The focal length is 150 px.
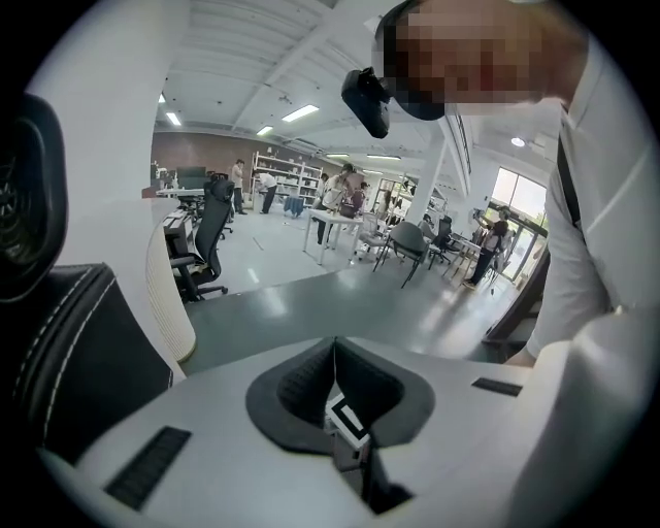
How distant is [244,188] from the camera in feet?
15.255

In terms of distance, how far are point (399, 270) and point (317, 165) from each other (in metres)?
4.740

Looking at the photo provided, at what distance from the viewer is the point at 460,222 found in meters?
5.141

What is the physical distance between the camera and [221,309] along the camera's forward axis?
91.9 centimetres

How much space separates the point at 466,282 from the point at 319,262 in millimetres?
2838

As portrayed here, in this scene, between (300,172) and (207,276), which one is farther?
(300,172)

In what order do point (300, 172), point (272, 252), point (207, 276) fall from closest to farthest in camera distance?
point (207, 276) < point (272, 252) < point (300, 172)

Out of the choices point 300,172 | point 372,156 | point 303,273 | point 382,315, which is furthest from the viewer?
point 300,172

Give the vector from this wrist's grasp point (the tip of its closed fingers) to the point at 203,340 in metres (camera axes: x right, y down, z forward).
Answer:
(-0.726, 0.392, 0.578)

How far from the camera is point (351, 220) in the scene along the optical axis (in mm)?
2358

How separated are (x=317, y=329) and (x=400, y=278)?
1484 mm

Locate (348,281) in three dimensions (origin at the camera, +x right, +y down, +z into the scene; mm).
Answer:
(200, 194, 1653)

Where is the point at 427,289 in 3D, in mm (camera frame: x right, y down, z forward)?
(1360, 365, 1933)

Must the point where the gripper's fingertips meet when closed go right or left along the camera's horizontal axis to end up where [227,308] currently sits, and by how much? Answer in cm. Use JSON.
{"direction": "left", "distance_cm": 71.6}

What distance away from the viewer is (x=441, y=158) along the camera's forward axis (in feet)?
6.594

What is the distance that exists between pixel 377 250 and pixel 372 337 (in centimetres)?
262.0

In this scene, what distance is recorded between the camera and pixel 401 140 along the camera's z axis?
118.42 inches

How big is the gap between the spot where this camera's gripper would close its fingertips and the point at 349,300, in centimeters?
129.2

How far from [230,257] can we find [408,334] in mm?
2309

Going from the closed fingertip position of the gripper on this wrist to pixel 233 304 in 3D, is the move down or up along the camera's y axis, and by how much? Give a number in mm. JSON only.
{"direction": "down", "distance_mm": 246}

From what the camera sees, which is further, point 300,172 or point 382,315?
point 300,172

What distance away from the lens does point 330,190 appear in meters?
2.551

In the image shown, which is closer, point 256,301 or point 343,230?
point 256,301

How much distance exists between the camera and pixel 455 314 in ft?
5.014

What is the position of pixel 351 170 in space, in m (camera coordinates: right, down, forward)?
(0.350, -1.491, 2.275)

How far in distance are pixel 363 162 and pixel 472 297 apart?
507.4cm

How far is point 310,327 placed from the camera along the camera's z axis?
3.294 feet
